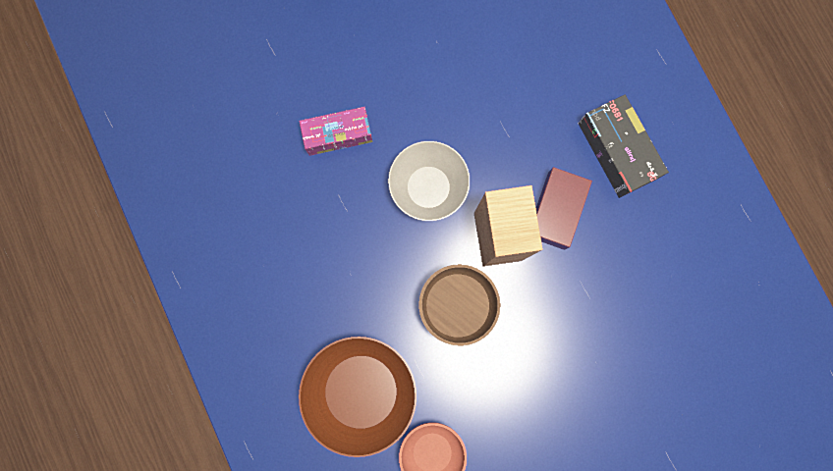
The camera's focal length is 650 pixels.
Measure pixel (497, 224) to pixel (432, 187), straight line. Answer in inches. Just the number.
6.8
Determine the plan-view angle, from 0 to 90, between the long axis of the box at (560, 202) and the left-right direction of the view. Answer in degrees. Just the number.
70
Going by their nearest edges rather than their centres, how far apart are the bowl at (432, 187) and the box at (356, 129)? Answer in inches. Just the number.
1.9
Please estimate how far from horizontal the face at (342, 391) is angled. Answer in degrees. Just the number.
0
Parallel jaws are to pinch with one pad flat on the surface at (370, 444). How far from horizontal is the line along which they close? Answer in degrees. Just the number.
27
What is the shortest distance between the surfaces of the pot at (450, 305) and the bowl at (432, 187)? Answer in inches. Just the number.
2.3
